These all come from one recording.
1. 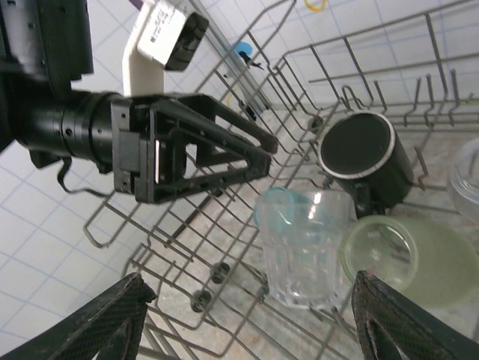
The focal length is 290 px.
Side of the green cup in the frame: right.
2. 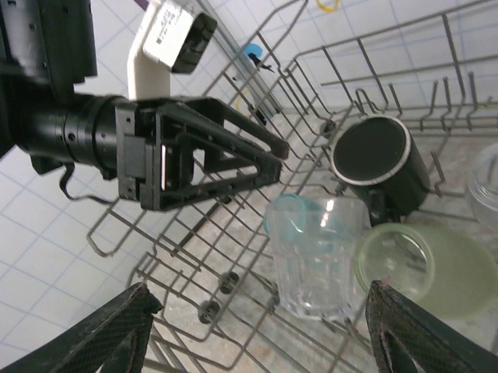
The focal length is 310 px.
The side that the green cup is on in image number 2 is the right.
